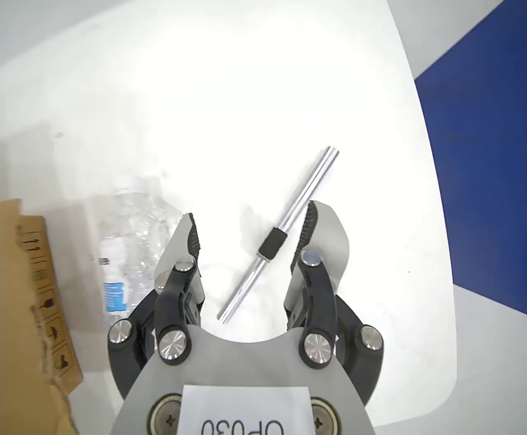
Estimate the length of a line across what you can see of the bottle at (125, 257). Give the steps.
True size ≈ 12.4 cm
Opposite edges: (106, 314), (147, 195)
Apparent size = √((147 − 106)² + (314 − 195)²) = 126 px
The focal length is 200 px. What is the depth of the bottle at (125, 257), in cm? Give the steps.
Distance from the camera = focal length × true size / apparent size = 200 × 12.4 / 126 = 19.7 cm
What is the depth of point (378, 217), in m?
0.214
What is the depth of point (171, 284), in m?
0.074
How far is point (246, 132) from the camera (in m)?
0.225
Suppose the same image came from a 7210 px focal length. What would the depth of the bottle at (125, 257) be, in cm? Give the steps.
Distance from the camera = focal length × true size / apparent size = 7210 × 12.4 / 126 = 709.6 cm
